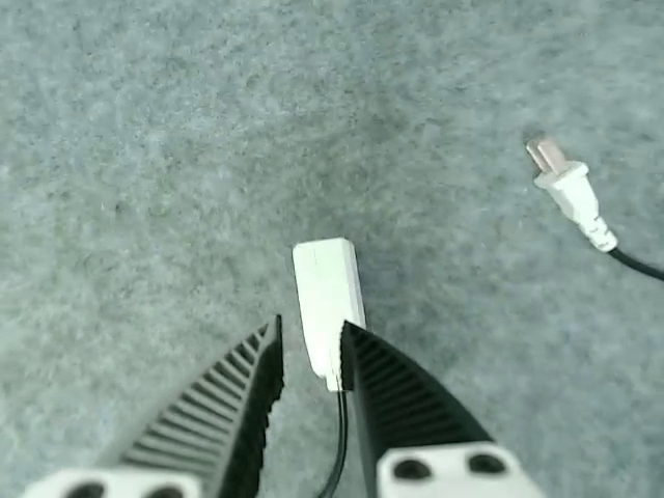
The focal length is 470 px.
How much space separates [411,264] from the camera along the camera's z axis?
0.197 m

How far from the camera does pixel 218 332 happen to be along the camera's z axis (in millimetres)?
196

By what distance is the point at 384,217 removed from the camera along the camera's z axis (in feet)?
0.655

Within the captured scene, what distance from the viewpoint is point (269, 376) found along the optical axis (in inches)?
4.28

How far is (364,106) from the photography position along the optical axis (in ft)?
0.672

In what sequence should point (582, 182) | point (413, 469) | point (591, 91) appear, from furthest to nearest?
point (591, 91) → point (582, 182) → point (413, 469)

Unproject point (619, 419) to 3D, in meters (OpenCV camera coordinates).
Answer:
(0.117, 0.069, 0.190)

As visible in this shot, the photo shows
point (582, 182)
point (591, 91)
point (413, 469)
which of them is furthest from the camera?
point (591, 91)

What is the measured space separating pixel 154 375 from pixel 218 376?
0.110 m

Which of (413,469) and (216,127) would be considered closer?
(413,469)

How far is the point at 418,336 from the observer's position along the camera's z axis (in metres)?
0.194

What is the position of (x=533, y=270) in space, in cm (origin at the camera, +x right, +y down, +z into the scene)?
(8.4, 0.9, 19.6)

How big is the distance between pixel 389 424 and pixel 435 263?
4.61 inches

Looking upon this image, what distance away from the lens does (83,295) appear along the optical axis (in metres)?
0.198

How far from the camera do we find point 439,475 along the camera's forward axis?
2.89 inches

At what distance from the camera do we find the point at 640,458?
0.617 ft

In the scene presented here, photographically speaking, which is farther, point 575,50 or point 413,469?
point 575,50

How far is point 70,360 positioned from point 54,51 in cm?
13.6

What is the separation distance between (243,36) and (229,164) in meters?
0.058

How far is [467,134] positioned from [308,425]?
140 millimetres

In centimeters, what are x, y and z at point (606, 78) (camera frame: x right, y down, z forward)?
(11.9, -7.4, 20.3)

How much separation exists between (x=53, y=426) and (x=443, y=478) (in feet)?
0.598

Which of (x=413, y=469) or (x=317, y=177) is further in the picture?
(x=317, y=177)
